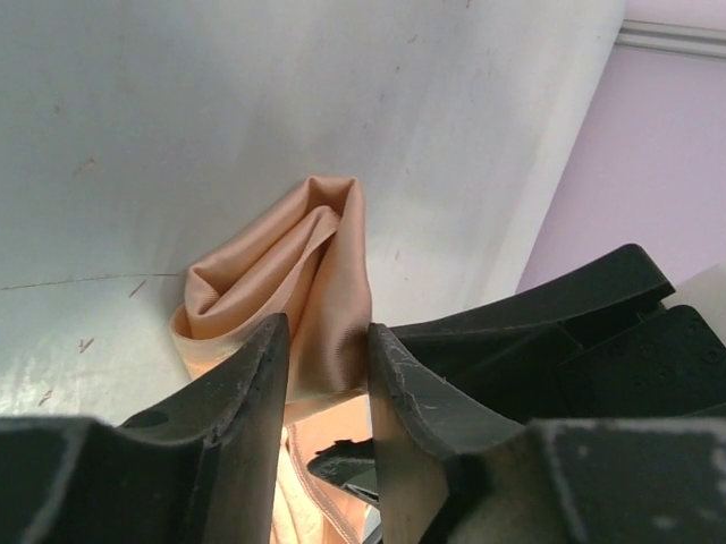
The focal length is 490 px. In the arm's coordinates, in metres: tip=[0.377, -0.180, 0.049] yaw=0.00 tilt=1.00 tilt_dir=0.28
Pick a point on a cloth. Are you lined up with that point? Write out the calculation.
Cloth: at (288, 269)
Going straight down, the gripper lands at: (327, 331)
Gap right in the image ≈ 0.004 m
Gap up in the image ≈ 0.013 m
Image right, in the arm's axes = (cos(yaw), sin(yaw)) = (cos(0.00), sin(0.00)) = (1.000, 0.000)
Image up, in the arm's axes = (-sin(yaw), cos(yaw)) = (0.000, 1.000)
Move = gap right × image right + gap up × image up = 0.004 × (1.000, 0.000) + 0.013 × (0.000, 1.000) = (0.004, 0.013) m
Goal = tip + move = (0.377, -0.180) + (0.004, 0.013) = (0.381, -0.167) m
Distance to move = √(0.004² + 0.013²) = 0.014 m
Lined up (within 0.02 m)? 0.014 < 0.02, so yes
